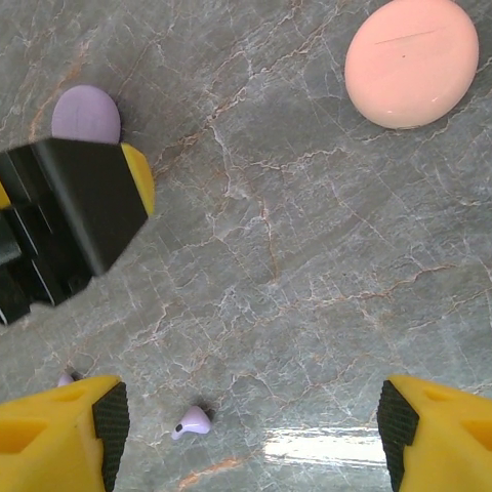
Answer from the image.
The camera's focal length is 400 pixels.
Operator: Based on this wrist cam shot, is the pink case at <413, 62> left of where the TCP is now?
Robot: No
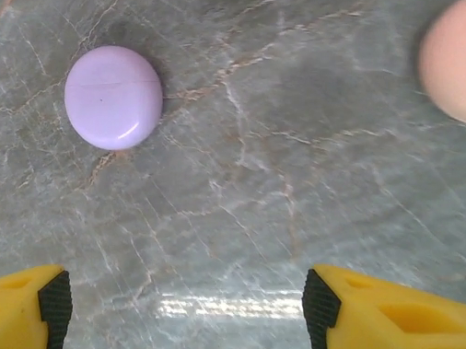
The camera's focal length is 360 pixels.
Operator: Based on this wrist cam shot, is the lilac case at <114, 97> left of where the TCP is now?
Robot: Yes
